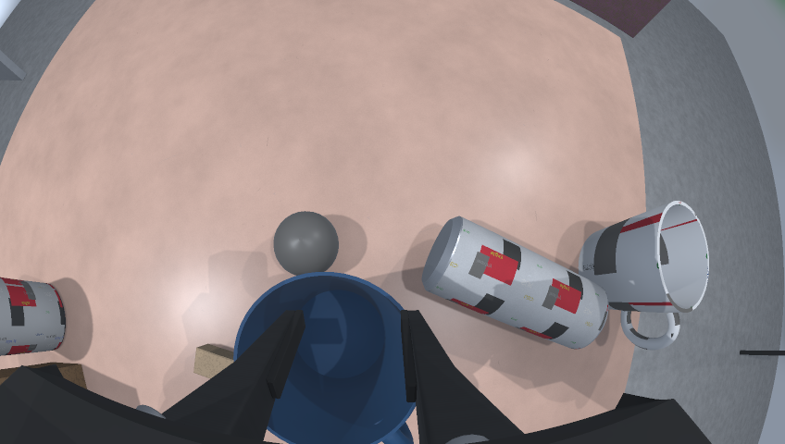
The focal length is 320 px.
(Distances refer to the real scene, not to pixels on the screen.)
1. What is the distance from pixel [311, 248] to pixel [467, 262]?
9.0 centimeters
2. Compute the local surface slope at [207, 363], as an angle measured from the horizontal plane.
0°
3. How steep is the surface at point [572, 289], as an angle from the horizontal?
18°
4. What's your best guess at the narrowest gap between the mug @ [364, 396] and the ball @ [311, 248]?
0.7 centimeters
